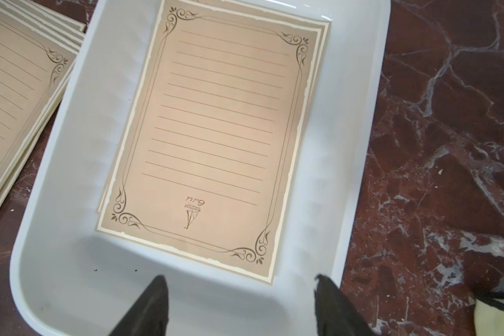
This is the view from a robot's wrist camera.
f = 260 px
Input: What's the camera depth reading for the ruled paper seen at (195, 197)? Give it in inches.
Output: Approx. 10.6 in.
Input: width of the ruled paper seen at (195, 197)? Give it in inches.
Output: Approx. 7.2 in.
